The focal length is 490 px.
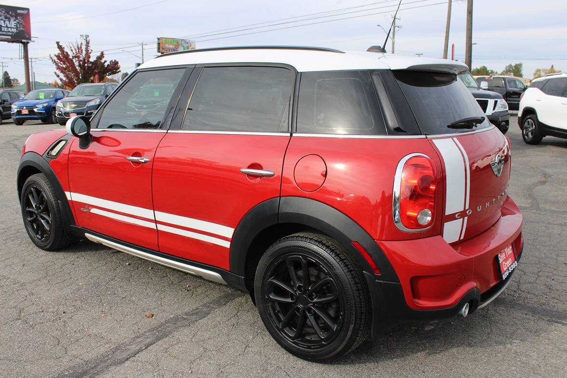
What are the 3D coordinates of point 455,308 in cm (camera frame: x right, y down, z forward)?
(89, 62, 253)

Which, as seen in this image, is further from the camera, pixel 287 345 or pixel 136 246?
pixel 136 246

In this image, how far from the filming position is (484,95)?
39.2ft

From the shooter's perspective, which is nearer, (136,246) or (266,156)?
(266,156)

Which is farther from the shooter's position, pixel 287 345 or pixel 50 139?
pixel 50 139

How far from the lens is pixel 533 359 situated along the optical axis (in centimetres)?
282

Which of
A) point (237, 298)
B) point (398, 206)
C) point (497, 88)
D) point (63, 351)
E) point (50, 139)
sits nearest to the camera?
point (398, 206)

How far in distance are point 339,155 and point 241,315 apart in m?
1.44

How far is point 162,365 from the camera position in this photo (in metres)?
2.78

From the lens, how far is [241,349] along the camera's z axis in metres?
2.95

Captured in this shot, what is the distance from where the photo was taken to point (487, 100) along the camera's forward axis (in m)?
11.6

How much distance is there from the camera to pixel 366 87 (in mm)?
2686

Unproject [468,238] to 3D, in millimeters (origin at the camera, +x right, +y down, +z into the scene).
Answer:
(1047, 277, 2771)

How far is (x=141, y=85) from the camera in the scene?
12.7 feet

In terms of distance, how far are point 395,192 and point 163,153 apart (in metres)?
1.67

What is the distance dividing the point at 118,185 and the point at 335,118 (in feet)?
5.95

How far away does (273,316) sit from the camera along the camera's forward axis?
9.57 feet

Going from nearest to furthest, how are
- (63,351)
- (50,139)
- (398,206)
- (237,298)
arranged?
(398,206)
(63,351)
(237,298)
(50,139)

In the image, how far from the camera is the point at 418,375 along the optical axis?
2.68 m

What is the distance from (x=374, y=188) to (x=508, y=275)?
1.22 meters

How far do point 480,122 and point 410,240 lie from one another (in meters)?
1.16

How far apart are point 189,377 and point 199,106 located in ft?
5.70

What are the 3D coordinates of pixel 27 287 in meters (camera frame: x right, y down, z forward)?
(-2.04, 0.78, 3.85)
